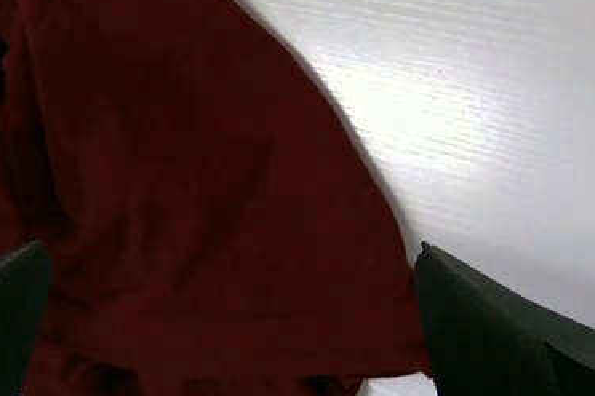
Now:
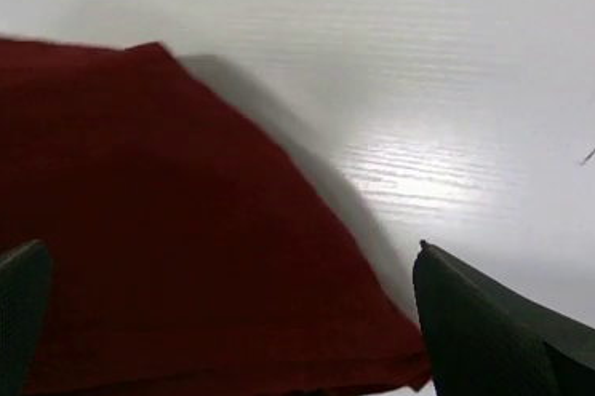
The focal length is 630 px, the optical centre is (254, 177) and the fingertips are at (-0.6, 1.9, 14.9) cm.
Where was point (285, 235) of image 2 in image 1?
[313, 209]
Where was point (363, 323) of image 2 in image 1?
[384, 311]
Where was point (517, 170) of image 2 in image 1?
[574, 161]
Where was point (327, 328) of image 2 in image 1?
[344, 313]
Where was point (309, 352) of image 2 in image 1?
[322, 338]
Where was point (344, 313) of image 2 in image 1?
[365, 299]
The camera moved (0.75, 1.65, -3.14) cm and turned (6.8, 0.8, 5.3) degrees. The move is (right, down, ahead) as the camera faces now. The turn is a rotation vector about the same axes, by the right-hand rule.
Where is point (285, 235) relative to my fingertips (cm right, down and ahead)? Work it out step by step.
Same point in image 1: (313, 209)
Lens distortion: small
Corrected for the turn = (313, 209) rotated by (-6.8, -0.8, -5.3) degrees = (311, 279)
Parallax in y = 279 - 235 = 44 px
Pixels from centre = 279 - 177 = 102 px
Depth = (focal length · move down - pixels from centre · move ahead) / parallax = (630 · 1.65 - 102 · (-3.14)) / 44 = (1039.5 - (-320.28)) / 44 = 1359.78 / 44 = 30.9 cm
Right of the camera = (x - centre x) · depth / focal length = (285 - 254) · 30.9 / 630 = 1.5 cm
Down from the camera = (y - centre y) · depth / focal length = (235 - 177) · 30.9 / 630 = 2.8 cm
Offset = (right, down, depth) - fingertips = (1.5, 2.8, 30.9) - (-0.6, 1.9, 14.9) = (2.1, 0.9, 16.0) cm
Between the fingers? no
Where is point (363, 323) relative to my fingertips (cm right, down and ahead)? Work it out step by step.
Same point in image 1: (384, 311)
Lens distortion: small
Corrected for the turn = (384, 311) rotated by (-6.8, -0.8, -5.3) degrees = (395, 378)
Parallax in y = 378 - 323 = 55 px
Pixels from centre = 378 - 177 = 201 px
Depth = (focal length · move down - pixels from centre · move ahead) / parallax = (630 · 1.65 - 201 · (-3.14)) / 55 = (1039.5 - (-631.14)) / 55 = 1670.64 / 55 = 30.4 cm
Right of the camera = (x - centre x) · depth / focal length = (363 - 254) · 30.4 / 630 = 5.3 cm
Down from the camera = (y - centre y) · depth / focal length = (323 - 177) · 30.4 / 630 = 7.0 cm
Offset = (right, down, depth) - fingertips = (5.3, 7.0, 30.4) - (-0.6, 1.9, 14.9) = (5.9, 5.1, 15.5) cm
Between the fingers? no
